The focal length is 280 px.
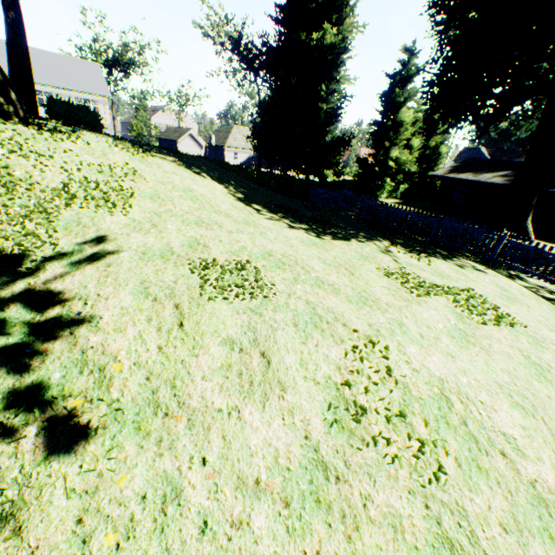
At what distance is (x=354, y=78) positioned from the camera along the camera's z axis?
101 ft

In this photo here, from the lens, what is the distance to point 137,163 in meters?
8.65

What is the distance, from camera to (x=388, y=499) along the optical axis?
115 inches

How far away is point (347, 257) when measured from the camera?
7188mm

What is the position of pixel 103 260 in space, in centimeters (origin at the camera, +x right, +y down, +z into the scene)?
(-283, -28, 452)

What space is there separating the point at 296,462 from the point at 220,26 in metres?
37.7

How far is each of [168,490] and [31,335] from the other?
8.40 feet

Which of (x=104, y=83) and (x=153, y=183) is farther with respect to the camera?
(x=104, y=83)

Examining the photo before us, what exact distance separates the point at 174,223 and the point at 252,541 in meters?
5.72

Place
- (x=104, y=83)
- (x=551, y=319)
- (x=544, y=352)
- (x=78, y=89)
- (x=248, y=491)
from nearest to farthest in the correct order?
(x=248, y=491) → (x=544, y=352) → (x=551, y=319) → (x=78, y=89) → (x=104, y=83)

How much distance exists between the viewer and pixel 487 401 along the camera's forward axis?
4113mm

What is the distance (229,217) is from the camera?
780 cm

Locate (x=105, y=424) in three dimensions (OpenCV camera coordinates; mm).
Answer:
(-1742, 1488, 2809)

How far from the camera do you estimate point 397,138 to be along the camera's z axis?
3316cm

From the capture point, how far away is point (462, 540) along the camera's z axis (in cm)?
289

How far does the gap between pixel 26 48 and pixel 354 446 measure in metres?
17.2

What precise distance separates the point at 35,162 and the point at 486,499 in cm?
1006

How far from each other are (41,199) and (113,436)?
5080mm

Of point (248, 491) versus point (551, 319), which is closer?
point (248, 491)

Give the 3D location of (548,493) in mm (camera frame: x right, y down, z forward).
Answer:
(3422, 2732, 3504)

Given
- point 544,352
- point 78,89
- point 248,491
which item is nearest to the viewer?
point 248,491

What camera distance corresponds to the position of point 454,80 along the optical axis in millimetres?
23156

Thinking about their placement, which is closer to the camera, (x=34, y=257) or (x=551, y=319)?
(x=34, y=257)
